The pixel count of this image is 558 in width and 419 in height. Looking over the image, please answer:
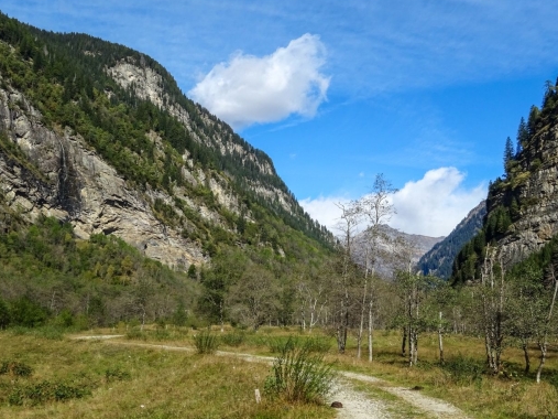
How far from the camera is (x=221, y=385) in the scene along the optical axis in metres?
17.1

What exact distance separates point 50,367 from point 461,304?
46423mm

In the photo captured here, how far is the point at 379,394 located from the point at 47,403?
1336cm

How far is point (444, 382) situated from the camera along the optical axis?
719 inches

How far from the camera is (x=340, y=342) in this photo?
1481 inches

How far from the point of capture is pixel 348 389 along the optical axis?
17.7 m

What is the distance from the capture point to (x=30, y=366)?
90.0 ft

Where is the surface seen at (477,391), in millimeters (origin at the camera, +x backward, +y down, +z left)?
(-15781, 6315, -6863)

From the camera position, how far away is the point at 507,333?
97.6 feet

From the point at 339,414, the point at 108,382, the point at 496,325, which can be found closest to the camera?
the point at 339,414

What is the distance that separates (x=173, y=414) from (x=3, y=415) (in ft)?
25.4

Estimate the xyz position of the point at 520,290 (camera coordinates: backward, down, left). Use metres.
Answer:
(-33.61, 5.99, -17.79)

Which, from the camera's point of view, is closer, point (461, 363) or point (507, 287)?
point (461, 363)

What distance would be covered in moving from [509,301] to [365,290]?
963 centimetres

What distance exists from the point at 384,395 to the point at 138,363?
16.9 m

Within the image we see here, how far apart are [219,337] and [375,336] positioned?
119ft

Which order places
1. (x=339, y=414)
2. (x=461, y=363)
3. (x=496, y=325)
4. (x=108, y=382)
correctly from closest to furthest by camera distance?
1. (x=339, y=414)
2. (x=461, y=363)
3. (x=108, y=382)
4. (x=496, y=325)

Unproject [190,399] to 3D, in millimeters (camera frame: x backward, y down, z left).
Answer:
(-15562, 6399, 2955)

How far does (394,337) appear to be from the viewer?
227 feet

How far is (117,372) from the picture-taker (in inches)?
979

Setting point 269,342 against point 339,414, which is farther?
point 269,342

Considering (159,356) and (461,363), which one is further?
(159,356)

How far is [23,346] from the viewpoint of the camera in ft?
113
